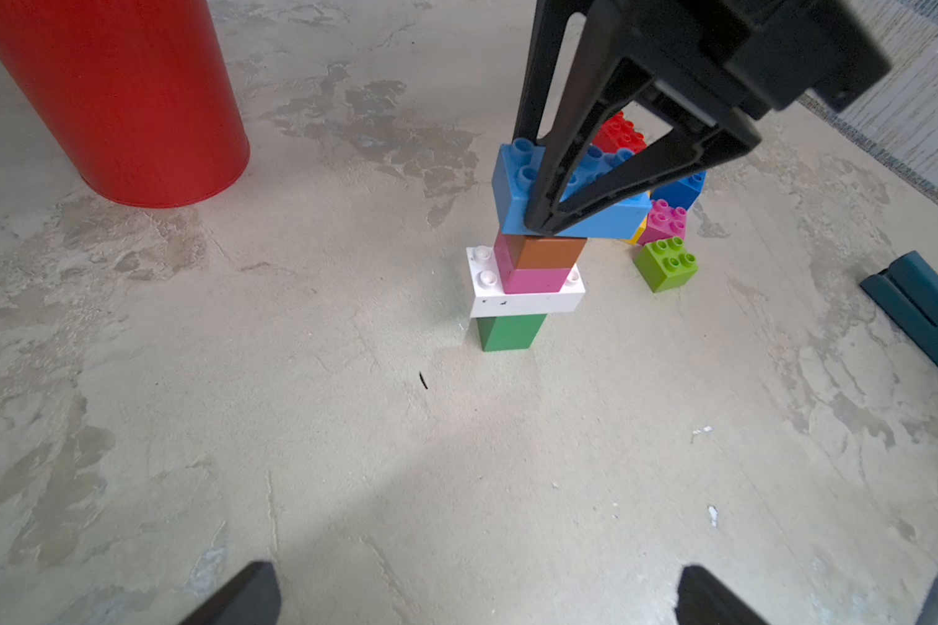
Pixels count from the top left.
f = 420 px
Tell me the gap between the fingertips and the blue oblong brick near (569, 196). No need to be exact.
14 centimetres

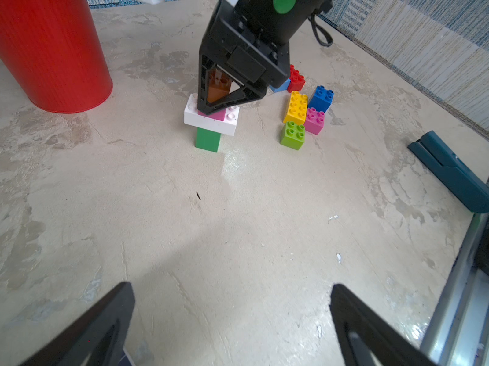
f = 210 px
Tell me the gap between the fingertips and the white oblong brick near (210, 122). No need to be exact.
19 centimetres

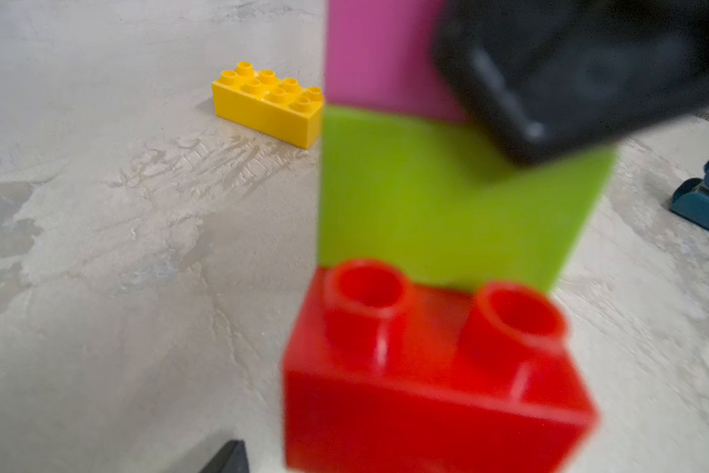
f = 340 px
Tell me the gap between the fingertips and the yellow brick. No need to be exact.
18 centimetres

